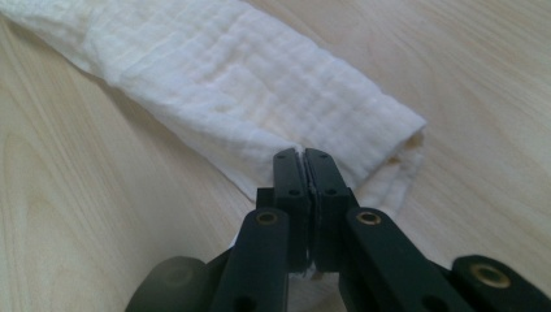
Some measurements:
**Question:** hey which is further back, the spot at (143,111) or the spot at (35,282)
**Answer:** That would be the spot at (143,111).

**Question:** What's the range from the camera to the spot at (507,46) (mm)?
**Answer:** I'd say 140 mm.

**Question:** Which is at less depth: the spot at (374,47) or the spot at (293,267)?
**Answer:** Closer: the spot at (293,267)

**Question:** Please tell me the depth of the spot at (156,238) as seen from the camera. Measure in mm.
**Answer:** Maybe 112 mm.

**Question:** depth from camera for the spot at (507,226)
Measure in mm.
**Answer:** Depth: 104 mm.

